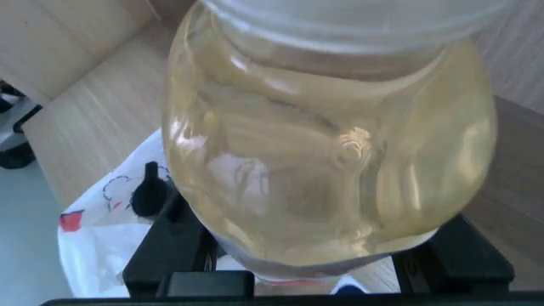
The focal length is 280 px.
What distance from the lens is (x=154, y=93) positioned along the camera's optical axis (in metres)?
0.46

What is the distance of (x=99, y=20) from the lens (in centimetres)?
51.3

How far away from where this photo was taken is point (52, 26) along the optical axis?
477 millimetres

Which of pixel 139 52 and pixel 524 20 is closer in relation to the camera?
pixel 524 20

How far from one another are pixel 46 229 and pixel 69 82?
1050 mm

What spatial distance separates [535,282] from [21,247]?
1.68m

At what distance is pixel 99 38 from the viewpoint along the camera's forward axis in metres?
0.53

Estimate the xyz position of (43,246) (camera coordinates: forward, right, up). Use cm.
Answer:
(119.3, -99.3, -42.3)

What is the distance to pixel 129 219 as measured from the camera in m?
0.31

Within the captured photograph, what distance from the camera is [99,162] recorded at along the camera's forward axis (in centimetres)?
41.0

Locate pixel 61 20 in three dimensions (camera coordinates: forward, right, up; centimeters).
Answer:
(47.9, -36.5, 22.5)

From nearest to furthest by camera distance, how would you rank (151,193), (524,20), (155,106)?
1. (151,193)
2. (524,20)
3. (155,106)

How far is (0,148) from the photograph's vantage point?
1340 mm

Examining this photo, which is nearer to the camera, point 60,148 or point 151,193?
point 151,193

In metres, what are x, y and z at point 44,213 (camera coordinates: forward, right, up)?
(1.282, -1.062, -0.303)

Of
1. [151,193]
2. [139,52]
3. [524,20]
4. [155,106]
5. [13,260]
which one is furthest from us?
[13,260]

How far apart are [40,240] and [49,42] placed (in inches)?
44.43

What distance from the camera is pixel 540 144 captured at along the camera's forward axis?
11.05 inches

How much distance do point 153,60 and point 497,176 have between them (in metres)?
0.54

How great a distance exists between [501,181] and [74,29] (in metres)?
0.68

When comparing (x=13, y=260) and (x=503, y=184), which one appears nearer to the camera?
(x=503, y=184)

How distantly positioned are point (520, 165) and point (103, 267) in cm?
41.5

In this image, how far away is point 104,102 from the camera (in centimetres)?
47.7
